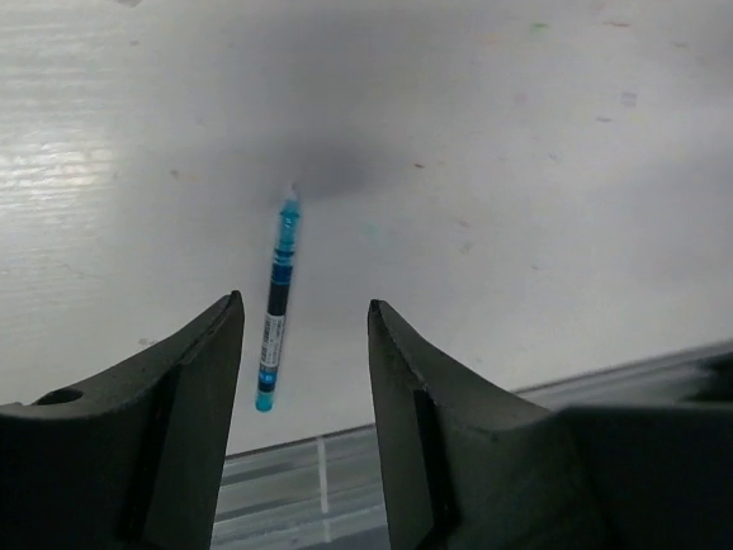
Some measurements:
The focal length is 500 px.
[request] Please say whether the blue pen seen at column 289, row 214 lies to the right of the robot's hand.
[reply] No
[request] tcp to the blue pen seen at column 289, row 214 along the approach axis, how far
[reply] 7.3 centimetres
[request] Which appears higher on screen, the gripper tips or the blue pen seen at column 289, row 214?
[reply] The blue pen seen at column 289, row 214
